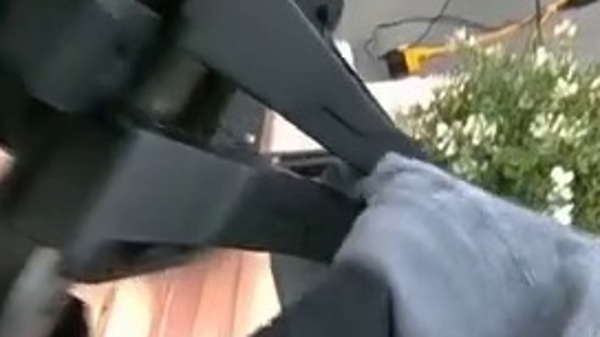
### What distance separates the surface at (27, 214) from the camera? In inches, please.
Roughly 5.7 in.

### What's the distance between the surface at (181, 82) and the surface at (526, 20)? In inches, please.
It's about 93.7 in.

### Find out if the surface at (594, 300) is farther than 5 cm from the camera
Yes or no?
yes

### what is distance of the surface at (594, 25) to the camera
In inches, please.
About 88.1 in.

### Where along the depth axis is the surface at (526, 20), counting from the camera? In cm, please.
233.6 cm.

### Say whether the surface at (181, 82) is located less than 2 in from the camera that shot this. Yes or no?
no

